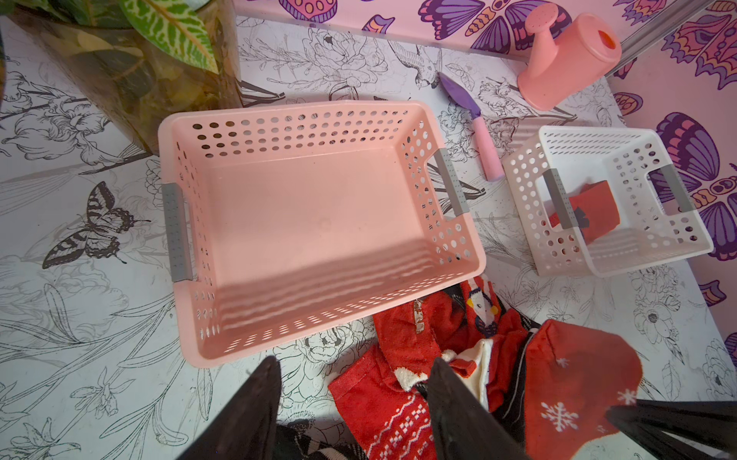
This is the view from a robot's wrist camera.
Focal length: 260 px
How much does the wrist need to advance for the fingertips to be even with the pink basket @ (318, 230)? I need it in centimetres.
22.4 centimeters
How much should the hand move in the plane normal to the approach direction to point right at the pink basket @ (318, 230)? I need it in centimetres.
left: 4.7 centimeters, down: 6.4 centimeters
